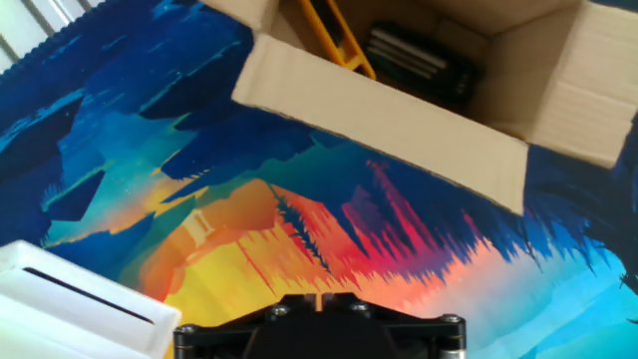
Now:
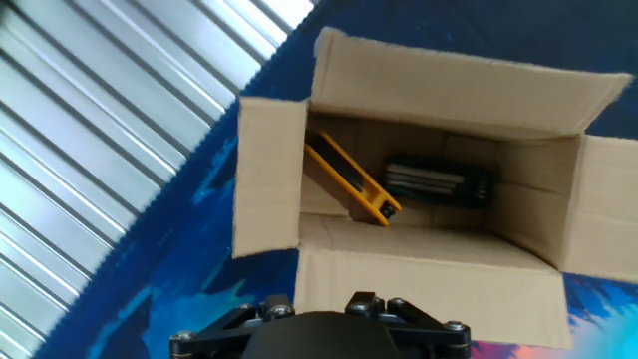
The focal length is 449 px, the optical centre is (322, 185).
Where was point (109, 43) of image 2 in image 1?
out of view
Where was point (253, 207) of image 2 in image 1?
out of view
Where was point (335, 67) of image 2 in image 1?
out of view
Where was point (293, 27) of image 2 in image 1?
out of view
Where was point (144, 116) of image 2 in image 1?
out of view
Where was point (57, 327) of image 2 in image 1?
out of view
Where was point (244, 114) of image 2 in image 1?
out of view
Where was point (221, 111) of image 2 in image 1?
out of view
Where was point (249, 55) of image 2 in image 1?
out of view
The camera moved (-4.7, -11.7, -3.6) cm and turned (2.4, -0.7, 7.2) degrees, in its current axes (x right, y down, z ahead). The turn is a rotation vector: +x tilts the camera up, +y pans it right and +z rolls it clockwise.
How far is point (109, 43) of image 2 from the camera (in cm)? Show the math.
In image 1: out of view, so can't triangulate
Depth ≈ 44.1 cm
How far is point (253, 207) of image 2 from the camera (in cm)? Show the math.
In image 1: out of view, so can't triangulate
Depth ≈ 29.7 cm
